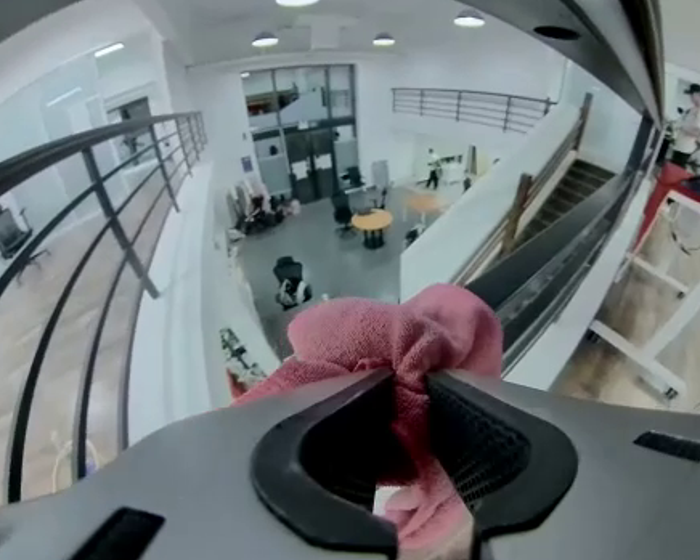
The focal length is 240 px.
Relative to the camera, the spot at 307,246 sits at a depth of 6.67 metres.
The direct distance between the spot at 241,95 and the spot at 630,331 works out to 8.56 metres.
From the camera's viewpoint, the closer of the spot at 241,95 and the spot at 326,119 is the spot at 241,95.
